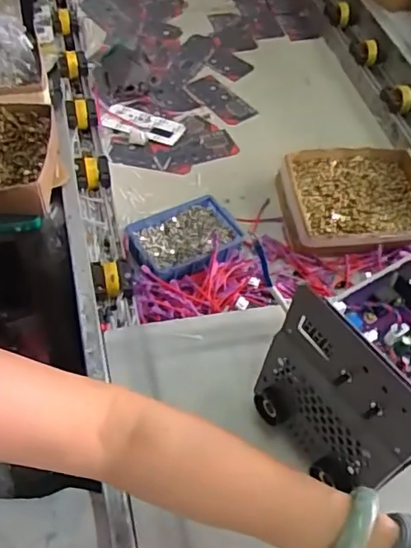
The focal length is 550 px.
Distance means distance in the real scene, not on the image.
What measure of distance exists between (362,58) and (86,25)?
0.586 m

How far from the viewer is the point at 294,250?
0.837 meters

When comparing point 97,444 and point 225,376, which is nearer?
point 97,444

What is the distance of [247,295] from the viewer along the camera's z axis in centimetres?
76.0

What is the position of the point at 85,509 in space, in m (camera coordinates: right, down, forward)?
(-0.141, 0.276, 0.611)

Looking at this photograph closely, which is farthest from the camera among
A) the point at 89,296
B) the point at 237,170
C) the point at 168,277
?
the point at 237,170

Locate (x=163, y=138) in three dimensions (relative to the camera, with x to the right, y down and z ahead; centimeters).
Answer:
(-7.6, -23.8, 99.7)

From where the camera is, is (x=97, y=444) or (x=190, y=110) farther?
(x=190, y=110)

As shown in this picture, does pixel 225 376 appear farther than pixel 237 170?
No

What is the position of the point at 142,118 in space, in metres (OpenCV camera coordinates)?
(-0.117, -0.283, 1.028)

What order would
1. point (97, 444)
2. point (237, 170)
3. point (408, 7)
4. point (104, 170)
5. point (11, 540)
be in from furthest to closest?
point (408, 7) → point (237, 170) → point (104, 170) → point (11, 540) → point (97, 444)

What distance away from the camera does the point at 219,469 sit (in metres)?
0.377

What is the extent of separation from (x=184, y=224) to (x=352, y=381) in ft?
1.396

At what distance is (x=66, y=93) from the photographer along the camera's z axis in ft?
3.150

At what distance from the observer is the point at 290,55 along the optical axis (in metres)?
1.195

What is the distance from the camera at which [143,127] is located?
39.96 inches

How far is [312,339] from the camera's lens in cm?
47.3

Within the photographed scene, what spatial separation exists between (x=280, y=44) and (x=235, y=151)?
0.362m

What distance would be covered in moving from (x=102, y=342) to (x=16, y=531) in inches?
8.91

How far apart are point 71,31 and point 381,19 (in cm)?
62.4

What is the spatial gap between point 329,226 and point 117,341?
0.385 m

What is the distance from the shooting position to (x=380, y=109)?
3.451ft

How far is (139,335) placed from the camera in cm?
63.5
